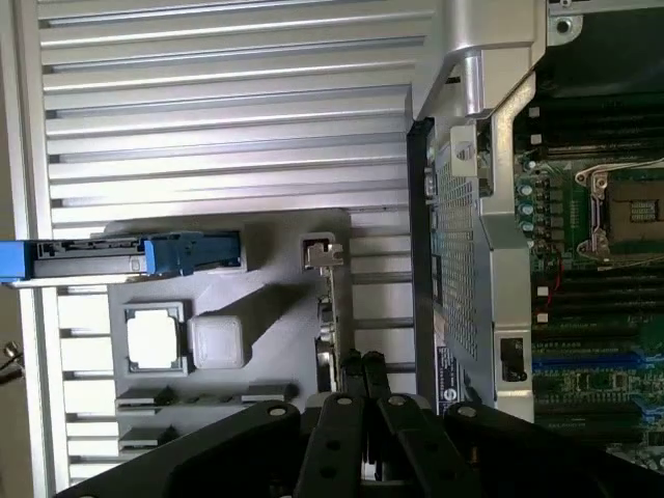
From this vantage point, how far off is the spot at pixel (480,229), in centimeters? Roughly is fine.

19

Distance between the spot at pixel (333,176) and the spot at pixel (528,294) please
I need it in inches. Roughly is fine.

8

